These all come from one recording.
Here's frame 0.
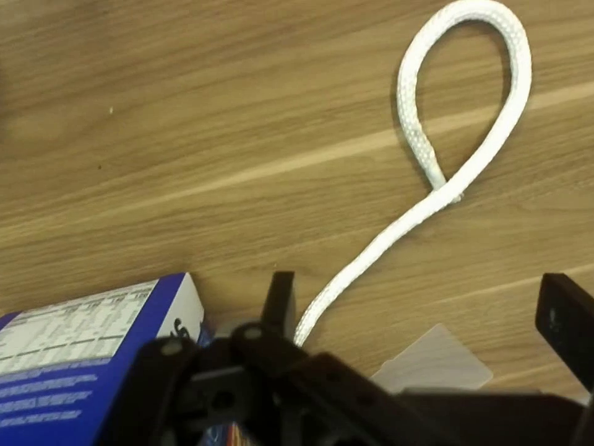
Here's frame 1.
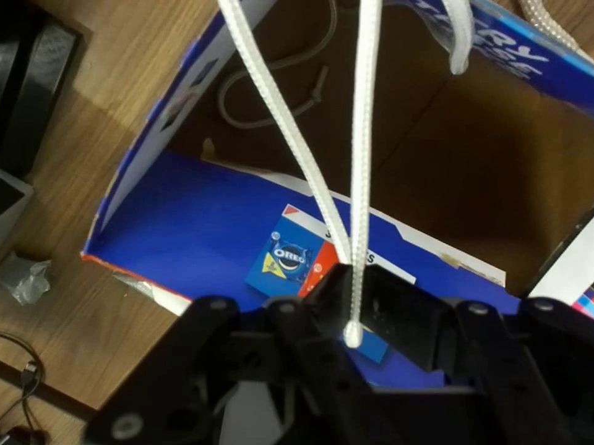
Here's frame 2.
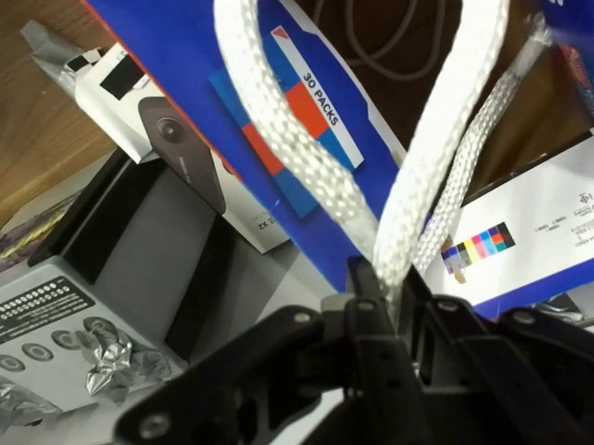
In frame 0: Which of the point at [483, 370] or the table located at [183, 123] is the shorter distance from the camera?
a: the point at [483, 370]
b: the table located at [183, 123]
b: the table located at [183, 123]
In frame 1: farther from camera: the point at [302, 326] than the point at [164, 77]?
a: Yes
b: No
b: No
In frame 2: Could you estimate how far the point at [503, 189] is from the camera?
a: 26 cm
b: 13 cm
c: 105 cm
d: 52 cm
a: 26 cm
